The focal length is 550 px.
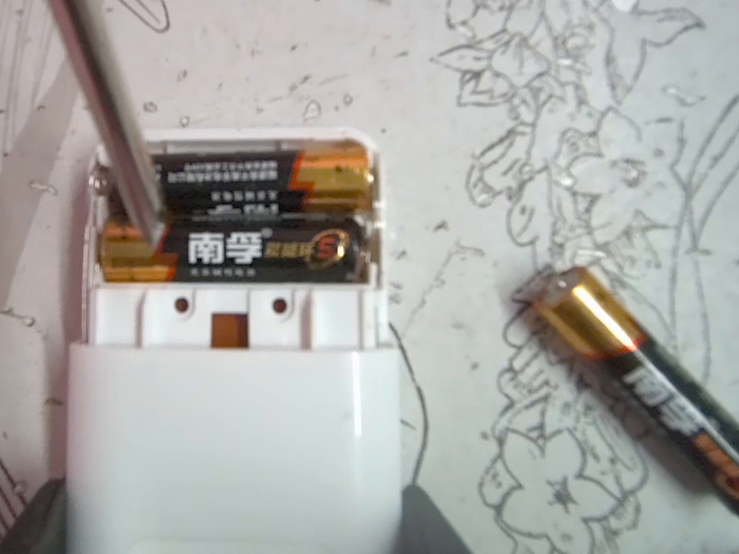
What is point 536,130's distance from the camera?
10.9cm

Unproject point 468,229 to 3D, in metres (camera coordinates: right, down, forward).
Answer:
(0.017, -0.009, 0.108)

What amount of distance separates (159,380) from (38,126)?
54 mm

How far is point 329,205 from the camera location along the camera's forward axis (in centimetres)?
9.0

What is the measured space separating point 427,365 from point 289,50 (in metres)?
0.061

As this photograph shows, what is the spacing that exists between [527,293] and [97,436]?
3.04 inches

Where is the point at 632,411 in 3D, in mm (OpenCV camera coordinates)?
(43, 21, 113)

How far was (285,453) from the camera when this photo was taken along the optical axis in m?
0.086

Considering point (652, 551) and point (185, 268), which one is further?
point (652, 551)

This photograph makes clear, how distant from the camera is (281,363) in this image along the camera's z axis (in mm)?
86

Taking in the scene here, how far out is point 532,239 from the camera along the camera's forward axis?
0.360ft

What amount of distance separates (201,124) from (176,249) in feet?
0.090

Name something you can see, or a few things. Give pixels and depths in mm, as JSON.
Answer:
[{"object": "white remote control", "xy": [228, 405], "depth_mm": 85}]

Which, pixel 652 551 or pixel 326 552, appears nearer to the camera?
pixel 326 552

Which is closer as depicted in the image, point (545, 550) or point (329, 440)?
point (329, 440)

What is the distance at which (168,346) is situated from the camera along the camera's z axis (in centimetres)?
8.4

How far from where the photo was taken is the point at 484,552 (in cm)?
11.0

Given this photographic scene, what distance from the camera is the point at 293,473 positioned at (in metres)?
0.086
